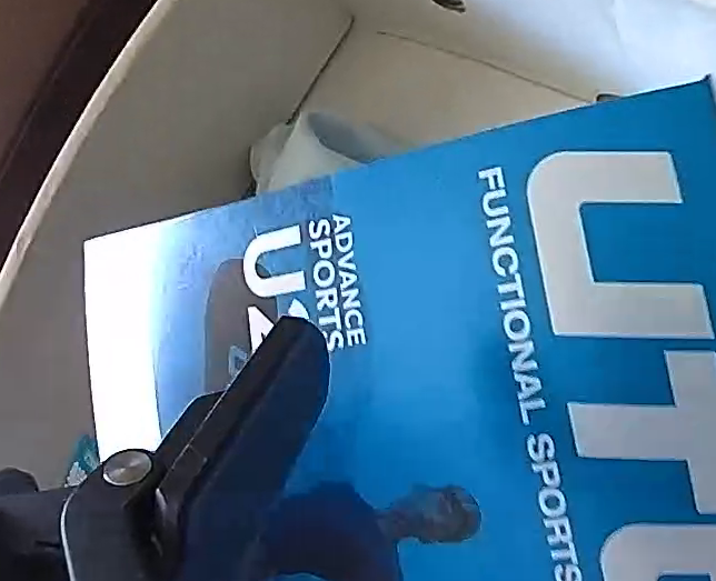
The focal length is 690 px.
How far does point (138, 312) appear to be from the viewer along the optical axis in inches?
8.81

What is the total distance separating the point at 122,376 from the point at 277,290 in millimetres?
72

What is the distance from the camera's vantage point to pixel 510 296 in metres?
0.161

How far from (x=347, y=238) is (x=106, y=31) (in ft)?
2.411

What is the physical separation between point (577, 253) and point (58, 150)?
2.581 ft

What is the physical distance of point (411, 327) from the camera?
0.566 ft

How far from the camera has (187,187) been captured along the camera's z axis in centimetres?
29.8

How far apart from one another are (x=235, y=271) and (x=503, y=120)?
0.133m

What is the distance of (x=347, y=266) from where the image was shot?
18.4 centimetres

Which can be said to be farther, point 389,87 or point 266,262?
point 389,87

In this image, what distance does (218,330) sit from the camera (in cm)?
20.5

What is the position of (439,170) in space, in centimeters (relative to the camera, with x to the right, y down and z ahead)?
(2.1, -3.1, 17.4)

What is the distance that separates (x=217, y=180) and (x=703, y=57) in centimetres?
21.4

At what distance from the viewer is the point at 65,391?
0.290m

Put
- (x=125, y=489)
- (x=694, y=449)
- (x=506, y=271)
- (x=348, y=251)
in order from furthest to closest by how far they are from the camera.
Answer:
(x=348, y=251) → (x=506, y=271) → (x=694, y=449) → (x=125, y=489)

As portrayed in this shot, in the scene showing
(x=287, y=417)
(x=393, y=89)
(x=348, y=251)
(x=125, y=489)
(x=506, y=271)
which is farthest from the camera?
(x=393, y=89)

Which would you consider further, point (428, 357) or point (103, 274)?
point (103, 274)

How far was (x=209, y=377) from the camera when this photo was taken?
20.5cm

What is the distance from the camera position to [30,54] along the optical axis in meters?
0.718

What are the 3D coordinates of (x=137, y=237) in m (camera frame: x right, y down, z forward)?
(-0.076, -0.015, 0.228)

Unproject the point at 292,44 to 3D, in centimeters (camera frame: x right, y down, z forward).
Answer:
(-3.3, -11.0, 30.5)

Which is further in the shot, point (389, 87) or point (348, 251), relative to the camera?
point (389, 87)

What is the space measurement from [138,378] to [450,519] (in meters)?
0.113
